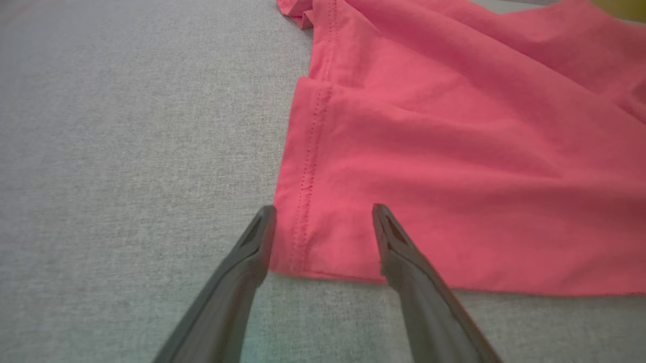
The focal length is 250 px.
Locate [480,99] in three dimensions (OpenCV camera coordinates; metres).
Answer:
(0.106, -0.064, 0.162)

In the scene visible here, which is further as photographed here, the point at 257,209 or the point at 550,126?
the point at 550,126

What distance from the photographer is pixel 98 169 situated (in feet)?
0.424

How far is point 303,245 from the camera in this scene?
0.360ft

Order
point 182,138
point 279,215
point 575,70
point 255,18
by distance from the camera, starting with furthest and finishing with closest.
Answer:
point 255,18 > point 575,70 > point 182,138 > point 279,215

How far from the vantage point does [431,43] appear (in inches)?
6.91

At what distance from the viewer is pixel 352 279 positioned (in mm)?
109

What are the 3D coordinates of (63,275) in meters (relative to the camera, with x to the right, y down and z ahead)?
(-0.115, 0.036, 0.104)

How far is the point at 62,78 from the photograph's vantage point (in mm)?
169

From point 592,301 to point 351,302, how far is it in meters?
0.118

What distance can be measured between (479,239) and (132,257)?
6.34 inches

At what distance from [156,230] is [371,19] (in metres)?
0.209

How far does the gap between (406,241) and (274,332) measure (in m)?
0.064

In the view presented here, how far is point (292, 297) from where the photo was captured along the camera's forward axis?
0.106 m

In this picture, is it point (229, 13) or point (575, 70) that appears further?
point (229, 13)

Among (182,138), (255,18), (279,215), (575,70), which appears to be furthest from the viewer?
(255,18)

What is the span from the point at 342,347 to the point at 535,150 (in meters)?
0.140

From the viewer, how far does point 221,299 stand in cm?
6.5

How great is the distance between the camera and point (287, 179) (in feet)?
0.409

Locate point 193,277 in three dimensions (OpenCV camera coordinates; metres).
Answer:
(-0.056, 0.036, 0.107)

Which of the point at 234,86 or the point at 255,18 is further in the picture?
the point at 255,18

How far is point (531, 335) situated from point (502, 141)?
9.3 centimetres

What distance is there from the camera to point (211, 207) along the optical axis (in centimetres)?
12.1
